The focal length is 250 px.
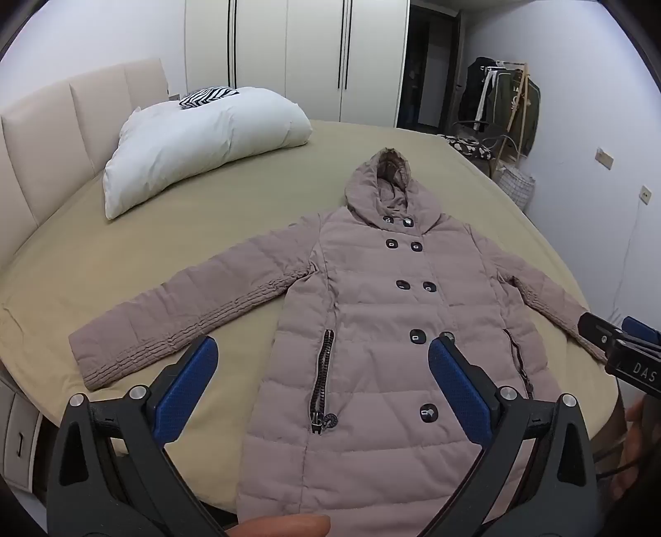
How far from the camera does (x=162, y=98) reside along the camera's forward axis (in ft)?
3.889

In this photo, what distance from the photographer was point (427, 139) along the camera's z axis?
4.420 ft

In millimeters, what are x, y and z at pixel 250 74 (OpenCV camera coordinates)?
(-642, -1673, 1644)

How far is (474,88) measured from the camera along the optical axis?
1760mm

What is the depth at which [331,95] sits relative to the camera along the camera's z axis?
72.02 inches

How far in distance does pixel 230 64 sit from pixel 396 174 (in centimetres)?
198.2

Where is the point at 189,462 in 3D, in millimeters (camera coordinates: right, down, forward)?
(-177, 250, 227)

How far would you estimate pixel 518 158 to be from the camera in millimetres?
1751

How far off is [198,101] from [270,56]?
1.350 metres

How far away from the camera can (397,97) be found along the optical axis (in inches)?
71.30

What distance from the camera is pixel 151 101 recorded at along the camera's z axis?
1094 mm

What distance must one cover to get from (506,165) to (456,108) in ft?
3.217

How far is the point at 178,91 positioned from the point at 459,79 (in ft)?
10.313

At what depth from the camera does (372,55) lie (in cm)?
153.3

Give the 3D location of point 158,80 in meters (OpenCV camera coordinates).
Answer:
(-1.149, -1.310, 1.101)

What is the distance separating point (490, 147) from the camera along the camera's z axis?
5.687 ft
